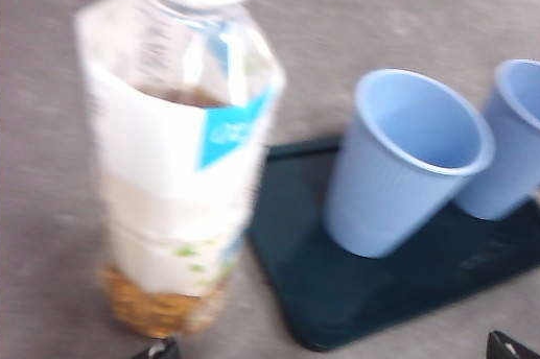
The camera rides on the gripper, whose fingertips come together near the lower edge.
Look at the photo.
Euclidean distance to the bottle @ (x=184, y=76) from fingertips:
4 inches
